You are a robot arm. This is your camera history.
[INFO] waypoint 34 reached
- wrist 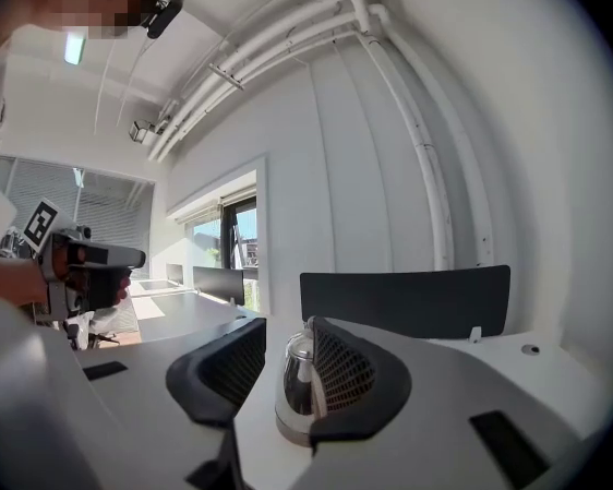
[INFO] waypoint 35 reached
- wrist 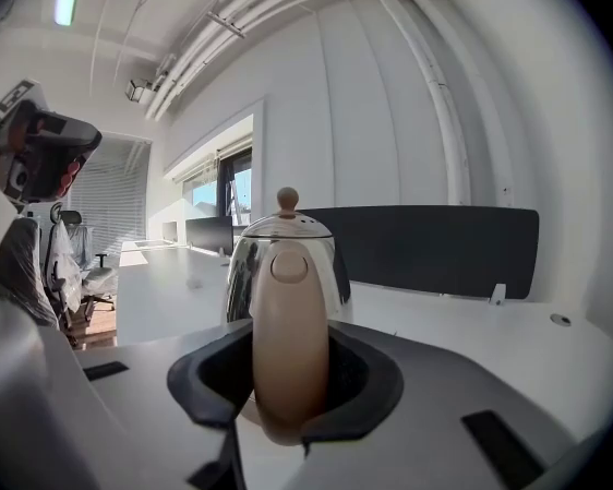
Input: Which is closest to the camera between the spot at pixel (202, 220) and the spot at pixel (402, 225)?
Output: the spot at pixel (402, 225)
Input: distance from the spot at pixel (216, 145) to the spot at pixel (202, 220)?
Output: roughly 0.87 m
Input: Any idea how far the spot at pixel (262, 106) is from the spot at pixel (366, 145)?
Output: roughly 0.81 m
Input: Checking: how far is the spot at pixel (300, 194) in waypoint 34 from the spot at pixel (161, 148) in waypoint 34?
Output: roughly 2.73 m
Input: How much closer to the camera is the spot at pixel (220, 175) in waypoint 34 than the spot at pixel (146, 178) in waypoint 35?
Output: 0.26 m
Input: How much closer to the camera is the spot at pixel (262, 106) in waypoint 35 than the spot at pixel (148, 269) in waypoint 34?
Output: 0.94 m
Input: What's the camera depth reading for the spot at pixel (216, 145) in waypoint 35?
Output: roughly 1.34 m
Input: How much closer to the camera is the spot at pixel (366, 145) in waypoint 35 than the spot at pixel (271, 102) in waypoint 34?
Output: 0.48 m
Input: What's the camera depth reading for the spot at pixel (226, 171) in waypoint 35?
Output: roughly 1.57 m
